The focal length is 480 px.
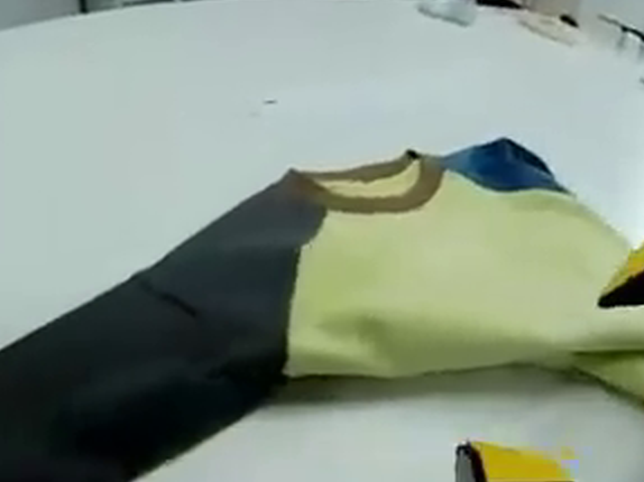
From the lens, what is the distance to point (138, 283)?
0.242m

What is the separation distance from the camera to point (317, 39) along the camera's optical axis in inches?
28.10

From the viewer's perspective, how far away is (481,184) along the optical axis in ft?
1.260

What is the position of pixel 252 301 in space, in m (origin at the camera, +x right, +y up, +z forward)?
(-0.034, -0.030, 0.235)

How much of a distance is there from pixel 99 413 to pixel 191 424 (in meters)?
0.039

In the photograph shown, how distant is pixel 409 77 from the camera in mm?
607

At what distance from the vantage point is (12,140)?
358 mm

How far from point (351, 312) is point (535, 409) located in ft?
0.388

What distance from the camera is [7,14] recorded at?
71.82 inches

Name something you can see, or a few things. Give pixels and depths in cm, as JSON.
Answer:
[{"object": "brown collar", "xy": [355, 182], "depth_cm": 35.8}, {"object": "blue sleeve", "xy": [503, 167], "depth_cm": 38.4}, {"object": "dark sleeve", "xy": [99, 391], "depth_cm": 18.0}, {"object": "white table", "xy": [124, 110], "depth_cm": 42.5}]

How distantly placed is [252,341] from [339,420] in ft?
0.178

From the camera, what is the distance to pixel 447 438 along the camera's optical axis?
206 millimetres

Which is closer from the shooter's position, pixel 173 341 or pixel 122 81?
pixel 173 341

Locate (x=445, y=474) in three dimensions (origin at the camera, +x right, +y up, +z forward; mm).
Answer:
(62, -101, 191)

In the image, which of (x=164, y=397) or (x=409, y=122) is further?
(x=409, y=122)

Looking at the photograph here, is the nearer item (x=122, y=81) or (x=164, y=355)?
(x=164, y=355)

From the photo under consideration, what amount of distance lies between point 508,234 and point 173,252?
238 millimetres

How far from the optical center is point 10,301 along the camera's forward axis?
219 mm
